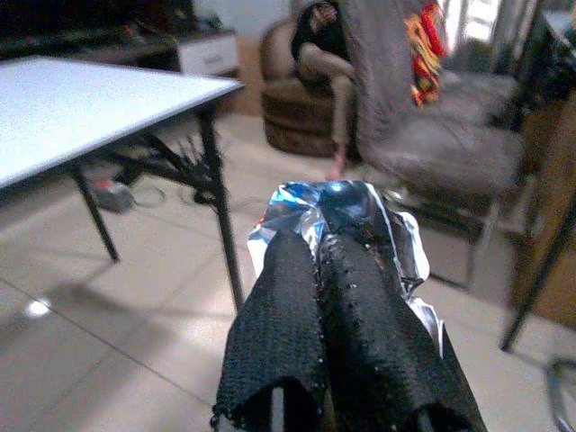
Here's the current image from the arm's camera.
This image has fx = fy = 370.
Prompt: What depth does the camera see the spot at <365, 31> at? [cm]
Response: 101.4

Prompt: Depth to the spot at <421, 22>, please. [cm]
Response: 138.1

Prompt: Not the pixel distance, the real one: how far is the spot at <365, 31> from the spot at <76, 373>? [cm]
Response: 123.0

Prompt: How far does the spot at <448, 170> lie from the point of view of this shot? [cm]
Response: 100.1

Prompt: How much more distant than the spot at <504, 199> is the spot at <112, 247>? [cm]
Response: 33.1

